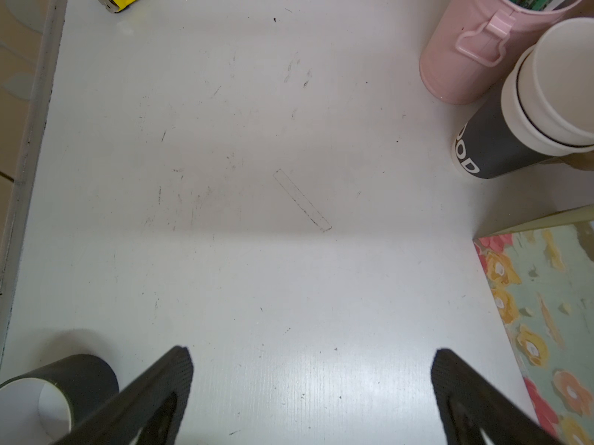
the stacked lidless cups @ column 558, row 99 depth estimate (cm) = 16.5
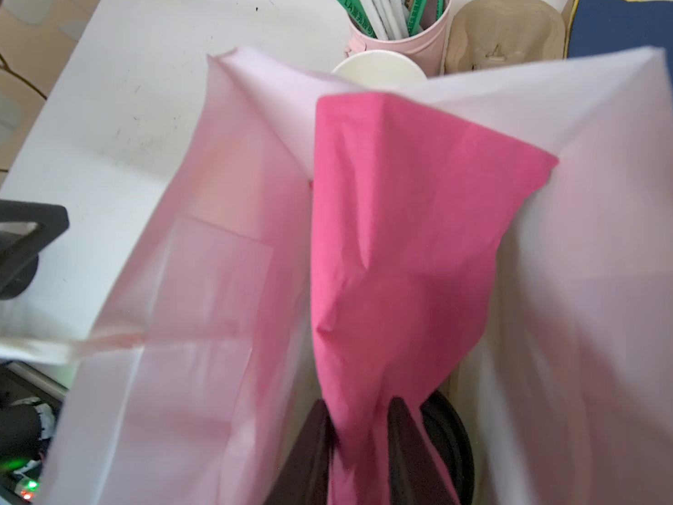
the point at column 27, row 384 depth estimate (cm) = 40.4
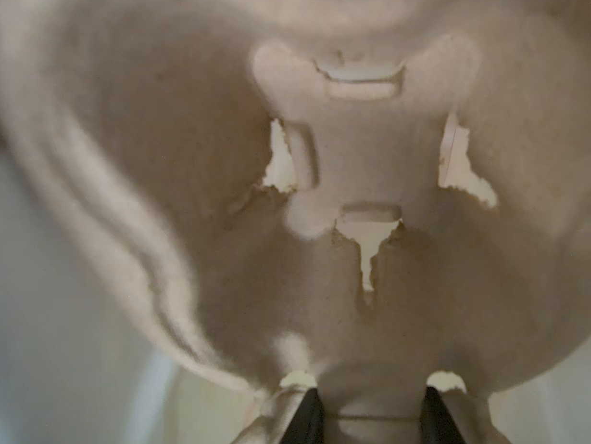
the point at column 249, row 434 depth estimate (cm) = 8.5
